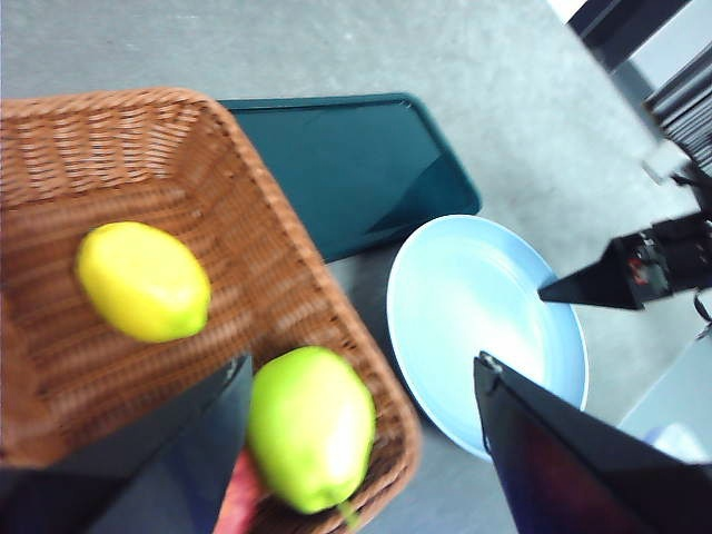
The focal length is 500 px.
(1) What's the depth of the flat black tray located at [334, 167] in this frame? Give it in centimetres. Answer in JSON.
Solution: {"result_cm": 46.3}
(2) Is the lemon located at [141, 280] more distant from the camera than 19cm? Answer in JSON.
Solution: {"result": true}
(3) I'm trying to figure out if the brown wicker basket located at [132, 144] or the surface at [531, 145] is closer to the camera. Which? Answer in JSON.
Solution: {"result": "brown wicker basket located at [132, 144]"}
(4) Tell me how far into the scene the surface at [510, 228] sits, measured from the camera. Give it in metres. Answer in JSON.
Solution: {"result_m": 0.564}
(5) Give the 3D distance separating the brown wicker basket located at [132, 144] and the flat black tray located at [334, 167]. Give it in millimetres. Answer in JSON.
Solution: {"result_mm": 176}
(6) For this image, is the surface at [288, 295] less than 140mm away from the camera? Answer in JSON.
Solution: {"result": false}
